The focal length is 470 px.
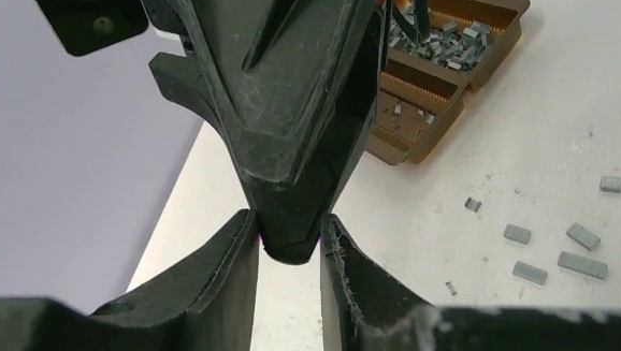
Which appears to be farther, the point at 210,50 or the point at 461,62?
the point at 461,62

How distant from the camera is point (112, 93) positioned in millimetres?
671

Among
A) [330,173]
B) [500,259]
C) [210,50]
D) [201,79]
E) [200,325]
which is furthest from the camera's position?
[500,259]

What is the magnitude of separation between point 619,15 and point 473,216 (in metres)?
0.274

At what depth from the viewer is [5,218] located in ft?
1.876

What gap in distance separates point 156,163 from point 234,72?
667mm

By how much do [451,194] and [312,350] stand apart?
8.99 inches

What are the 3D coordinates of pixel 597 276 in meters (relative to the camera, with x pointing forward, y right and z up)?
(0.400, 0.247, -0.087)

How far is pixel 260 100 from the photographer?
4.46 inches

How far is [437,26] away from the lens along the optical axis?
2.005 ft

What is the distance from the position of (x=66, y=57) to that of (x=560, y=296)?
640 millimetres

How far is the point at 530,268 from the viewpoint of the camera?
1.417 feet

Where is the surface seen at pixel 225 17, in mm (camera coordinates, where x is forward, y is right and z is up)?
(131, -24, 45)

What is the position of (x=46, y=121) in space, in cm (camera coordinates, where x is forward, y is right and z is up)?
(60.0, -34.5, 7.1)

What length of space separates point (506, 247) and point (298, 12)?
1.300ft

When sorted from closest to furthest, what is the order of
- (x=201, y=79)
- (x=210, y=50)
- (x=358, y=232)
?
(x=210, y=50) → (x=201, y=79) → (x=358, y=232)

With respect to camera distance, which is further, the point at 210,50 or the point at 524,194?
the point at 524,194

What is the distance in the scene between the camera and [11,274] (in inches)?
22.97

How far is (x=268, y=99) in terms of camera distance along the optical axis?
0.113m

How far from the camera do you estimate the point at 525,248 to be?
44.5cm

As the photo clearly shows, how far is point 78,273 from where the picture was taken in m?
0.658

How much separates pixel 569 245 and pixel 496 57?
0.752 ft

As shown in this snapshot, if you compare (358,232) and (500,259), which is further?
(358,232)
